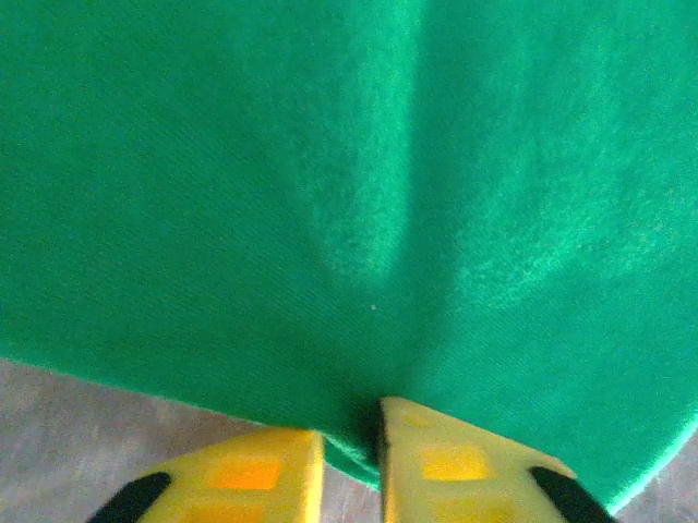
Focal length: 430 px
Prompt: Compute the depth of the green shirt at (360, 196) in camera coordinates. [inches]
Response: 3.4 inches.

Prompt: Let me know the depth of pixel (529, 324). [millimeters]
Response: 106 millimeters.

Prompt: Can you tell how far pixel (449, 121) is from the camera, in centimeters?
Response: 9.2 centimeters.

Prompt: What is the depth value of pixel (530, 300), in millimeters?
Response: 105 millimeters.

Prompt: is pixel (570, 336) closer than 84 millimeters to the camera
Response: No.

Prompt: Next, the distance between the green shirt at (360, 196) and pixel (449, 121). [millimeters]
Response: 26 millimeters.

